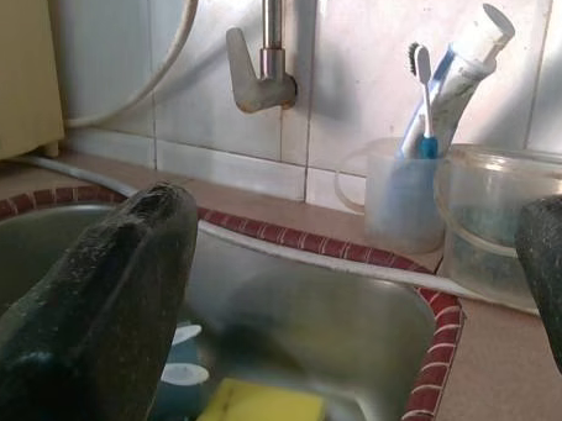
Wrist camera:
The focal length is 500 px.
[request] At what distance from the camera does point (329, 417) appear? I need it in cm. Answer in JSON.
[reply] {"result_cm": 43}
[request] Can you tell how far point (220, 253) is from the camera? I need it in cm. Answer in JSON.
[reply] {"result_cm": 45}
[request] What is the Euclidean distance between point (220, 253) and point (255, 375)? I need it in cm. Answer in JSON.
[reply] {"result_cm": 12}
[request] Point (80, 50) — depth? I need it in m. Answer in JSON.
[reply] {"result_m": 0.58}
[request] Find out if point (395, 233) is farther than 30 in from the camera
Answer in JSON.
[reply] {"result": false}
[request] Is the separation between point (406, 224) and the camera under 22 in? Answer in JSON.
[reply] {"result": true}
